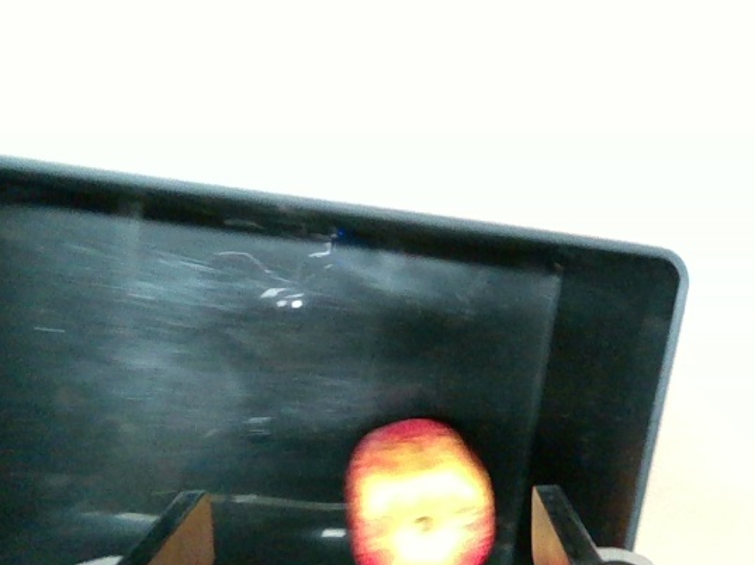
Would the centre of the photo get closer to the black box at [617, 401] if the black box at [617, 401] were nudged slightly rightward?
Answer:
No
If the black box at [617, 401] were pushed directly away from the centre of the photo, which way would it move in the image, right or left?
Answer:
Right
